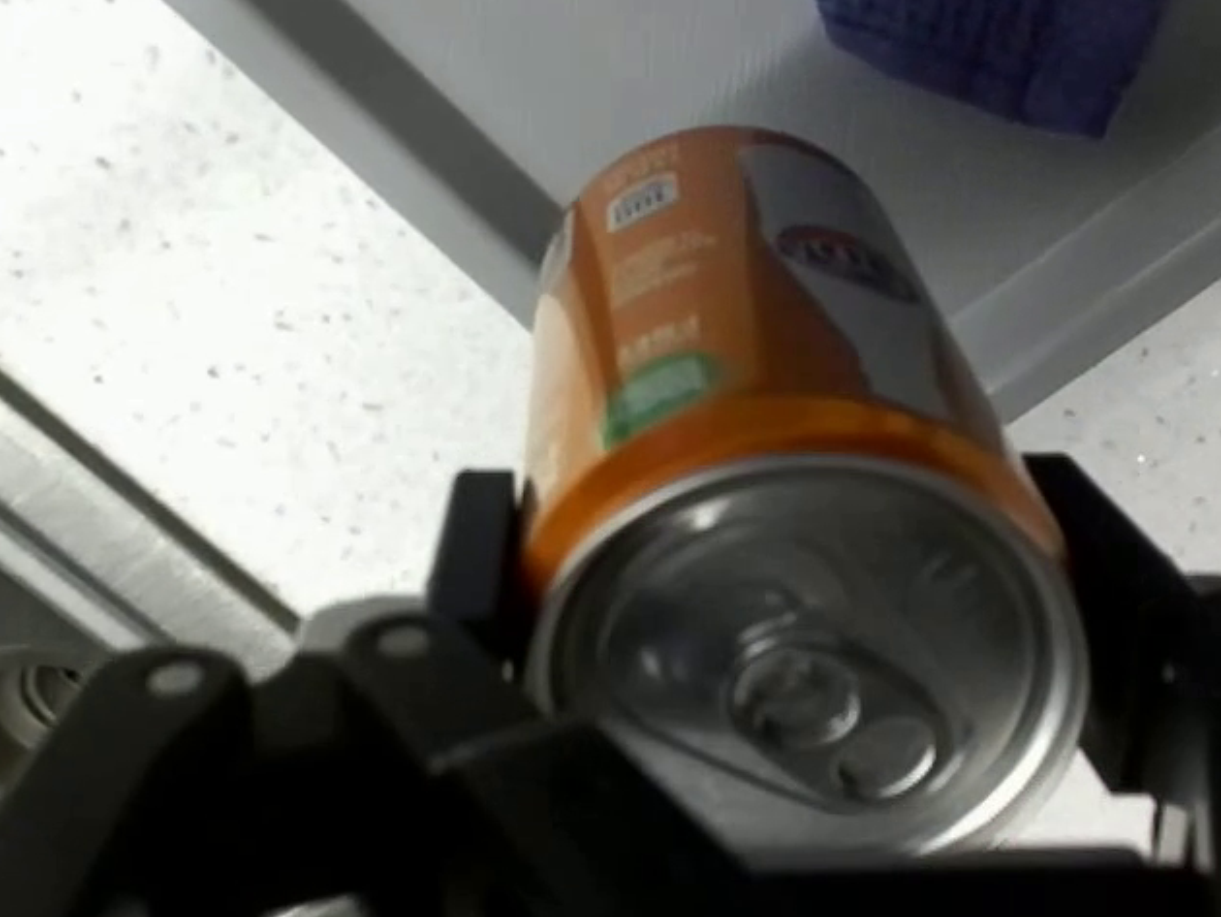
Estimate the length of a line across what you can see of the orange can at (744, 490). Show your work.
Physical span ≈ 5.0 cm
Edges: (526, 490), (1035, 490)
Span in the image = 1035 - 526 = 509 px
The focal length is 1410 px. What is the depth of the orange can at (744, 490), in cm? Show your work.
Depth = focal length * physical span / span in the image = 1410 * 5.0 / 509 = 13.9 cm
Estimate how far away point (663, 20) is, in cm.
27.8
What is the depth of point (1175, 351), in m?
0.313
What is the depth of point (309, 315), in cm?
31.9
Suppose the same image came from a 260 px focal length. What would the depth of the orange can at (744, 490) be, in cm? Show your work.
Depth = focal length * physical span / span in the image = 260 * 5.0 / 509 = 2.6 cm
